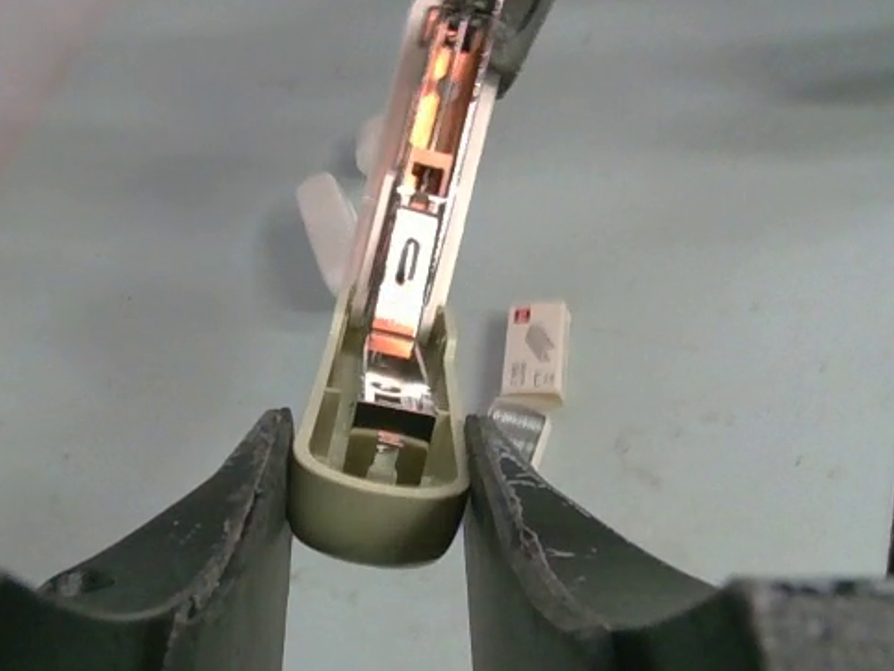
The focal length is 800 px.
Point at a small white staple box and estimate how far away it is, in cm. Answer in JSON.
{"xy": [540, 319], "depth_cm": 42.6}
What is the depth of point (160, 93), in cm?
68.8
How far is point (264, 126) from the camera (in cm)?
61.5
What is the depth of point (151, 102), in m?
0.69
